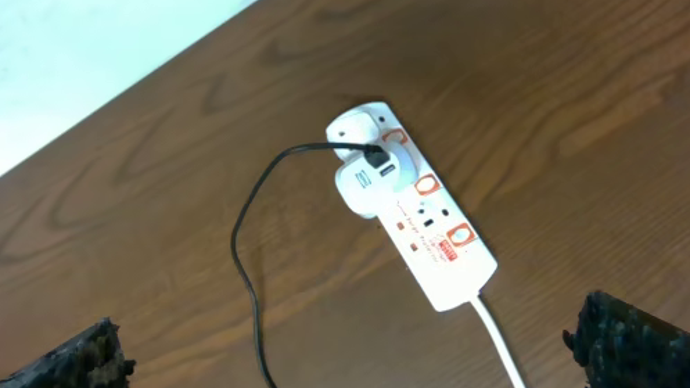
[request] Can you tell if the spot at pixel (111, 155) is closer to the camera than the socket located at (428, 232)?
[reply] no
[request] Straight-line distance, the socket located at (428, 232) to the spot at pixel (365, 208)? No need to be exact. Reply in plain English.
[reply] It comes to 6cm.
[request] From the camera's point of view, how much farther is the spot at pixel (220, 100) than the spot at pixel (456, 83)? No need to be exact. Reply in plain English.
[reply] Roughly 7cm farther from the camera.
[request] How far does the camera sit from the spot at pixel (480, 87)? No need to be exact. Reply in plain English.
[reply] The depth is 44cm.
